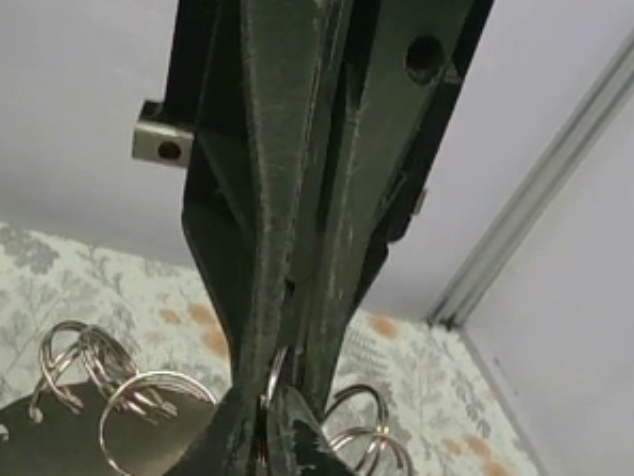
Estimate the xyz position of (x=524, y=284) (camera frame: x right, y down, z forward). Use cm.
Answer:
(24.3, 5.7, 100.1)

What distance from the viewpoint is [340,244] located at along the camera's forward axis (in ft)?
0.55

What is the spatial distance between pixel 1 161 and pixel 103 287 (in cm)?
17.2

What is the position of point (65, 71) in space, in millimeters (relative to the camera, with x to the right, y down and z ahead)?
(-234, -154, 775)

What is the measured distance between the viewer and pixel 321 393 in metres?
0.16

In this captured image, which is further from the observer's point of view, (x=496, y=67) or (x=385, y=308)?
(x=385, y=308)

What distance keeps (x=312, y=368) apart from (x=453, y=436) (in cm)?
71.5

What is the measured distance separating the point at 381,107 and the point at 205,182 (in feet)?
0.18

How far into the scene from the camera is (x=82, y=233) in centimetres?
87.8

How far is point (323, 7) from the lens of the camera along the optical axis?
17.0 centimetres

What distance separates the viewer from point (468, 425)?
87.0 centimetres

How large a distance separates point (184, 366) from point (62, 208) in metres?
0.24

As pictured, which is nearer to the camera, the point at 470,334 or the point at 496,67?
the point at 496,67

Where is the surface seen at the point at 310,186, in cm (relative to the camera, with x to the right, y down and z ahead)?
(-0.1, -1.0, 17.2)

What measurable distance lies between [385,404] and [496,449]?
142 millimetres

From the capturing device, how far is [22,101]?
0.78m

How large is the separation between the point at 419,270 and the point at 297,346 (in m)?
0.89

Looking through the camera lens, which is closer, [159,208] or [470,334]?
[159,208]

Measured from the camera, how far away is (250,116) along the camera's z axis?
0.17 metres

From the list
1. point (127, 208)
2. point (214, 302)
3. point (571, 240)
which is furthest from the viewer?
point (571, 240)

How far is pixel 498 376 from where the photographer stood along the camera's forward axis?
0.99m

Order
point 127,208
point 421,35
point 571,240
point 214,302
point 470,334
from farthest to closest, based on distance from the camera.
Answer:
point 470,334 → point 571,240 → point 127,208 → point 214,302 → point 421,35

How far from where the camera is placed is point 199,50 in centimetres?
20.1
